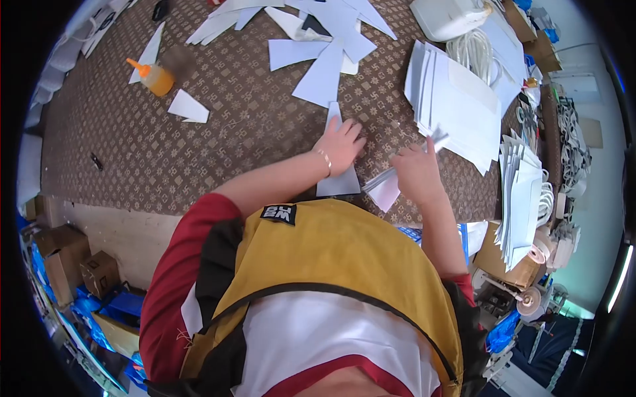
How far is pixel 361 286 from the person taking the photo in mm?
177

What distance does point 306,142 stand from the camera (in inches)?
18.65

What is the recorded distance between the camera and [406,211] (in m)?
0.551

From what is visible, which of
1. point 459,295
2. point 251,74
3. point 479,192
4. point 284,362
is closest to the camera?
point 284,362

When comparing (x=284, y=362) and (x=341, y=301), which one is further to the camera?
(x=341, y=301)

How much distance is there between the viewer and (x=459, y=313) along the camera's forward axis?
0.601ft

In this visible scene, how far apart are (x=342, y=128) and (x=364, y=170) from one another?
5.52 inches

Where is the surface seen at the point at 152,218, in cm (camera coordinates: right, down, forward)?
(-114.3, 15.9, 95.5)

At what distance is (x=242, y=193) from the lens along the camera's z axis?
0.333 metres

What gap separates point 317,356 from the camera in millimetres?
130

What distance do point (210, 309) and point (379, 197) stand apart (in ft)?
1.139

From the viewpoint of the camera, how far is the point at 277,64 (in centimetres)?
41.9

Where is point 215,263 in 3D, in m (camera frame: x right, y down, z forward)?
(-0.102, 0.063, 0.157)

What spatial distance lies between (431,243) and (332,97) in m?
0.399

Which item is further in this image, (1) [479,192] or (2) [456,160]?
(1) [479,192]

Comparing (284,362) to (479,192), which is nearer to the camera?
(284,362)

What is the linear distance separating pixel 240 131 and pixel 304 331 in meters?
0.438

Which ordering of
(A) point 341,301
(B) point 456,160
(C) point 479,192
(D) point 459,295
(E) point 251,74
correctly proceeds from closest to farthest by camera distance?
(A) point 341,301, (D) point 459,295, (E) point 251,74, (B) point 456,160, (C) point 479,192

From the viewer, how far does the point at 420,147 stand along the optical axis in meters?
0.369

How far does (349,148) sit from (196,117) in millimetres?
382

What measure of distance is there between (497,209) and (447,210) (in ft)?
2.270

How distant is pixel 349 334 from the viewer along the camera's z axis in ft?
0.497

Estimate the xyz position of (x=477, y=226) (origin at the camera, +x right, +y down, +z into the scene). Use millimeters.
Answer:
(1377, 298, 1492)
